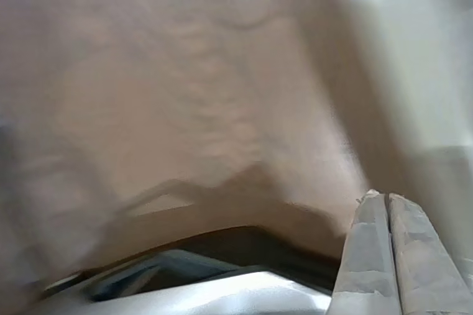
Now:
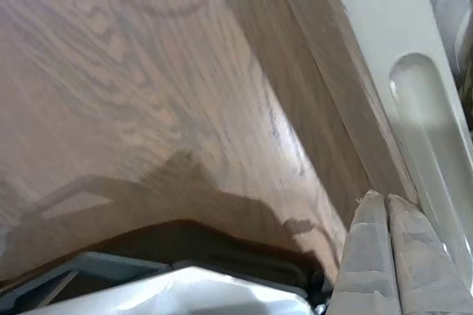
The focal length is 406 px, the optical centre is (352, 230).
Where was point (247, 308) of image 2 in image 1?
[307, 314]
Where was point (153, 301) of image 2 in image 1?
[224, 299]
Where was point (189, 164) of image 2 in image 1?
[261, 176]
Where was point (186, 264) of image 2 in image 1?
[259, 268]
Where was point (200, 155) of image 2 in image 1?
[272, 168]
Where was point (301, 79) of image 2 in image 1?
[372, 102]
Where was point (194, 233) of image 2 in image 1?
[262, 240]
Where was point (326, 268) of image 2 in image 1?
hidden
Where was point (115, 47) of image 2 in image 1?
[209, 66]
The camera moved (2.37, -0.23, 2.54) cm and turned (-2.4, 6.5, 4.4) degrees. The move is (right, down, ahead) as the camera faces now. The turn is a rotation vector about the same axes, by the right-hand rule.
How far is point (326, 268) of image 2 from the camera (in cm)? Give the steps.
In image 1: hidden, so can't triangulate
Depth: about 83.7 cm
